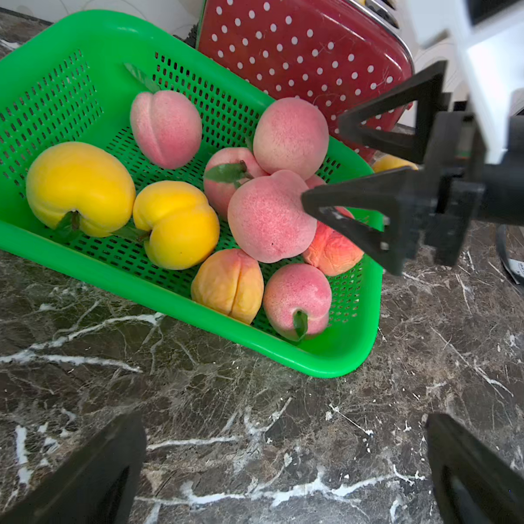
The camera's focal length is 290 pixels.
Input: Figure out the distance from the fingertips to the pink peach near [165, 118]. Tell me briefly.
Output: Around 12.2 in to the pink peach near [165, 118].
Input: Along the gripper's forward direction, how far do the fingertips have left to the green basket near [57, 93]? Tell me briefly.
Output: 10.0 in forward.
Input: How much should the hand move in the plane normal to the approach direction to point right at the green basket? Answer in a sentence.
Output: Move 8.4 in to the left and 3.8 in up to align with the green basket.
